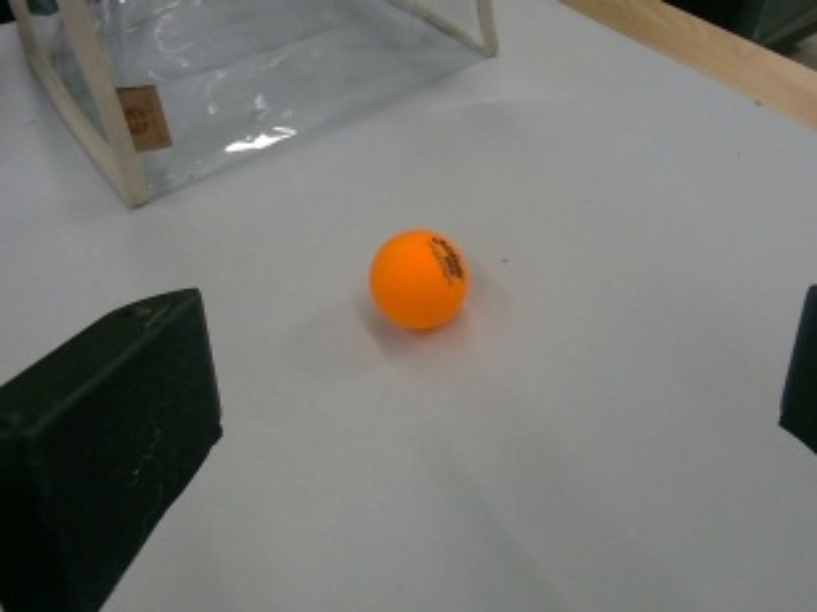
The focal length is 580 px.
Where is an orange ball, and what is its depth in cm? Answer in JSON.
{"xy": [417, 271], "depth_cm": 22.0}
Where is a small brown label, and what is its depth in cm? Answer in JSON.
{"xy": [141, 99], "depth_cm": 27.4}
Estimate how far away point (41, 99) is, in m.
0.369
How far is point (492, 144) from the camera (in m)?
0.328
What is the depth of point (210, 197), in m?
0.304
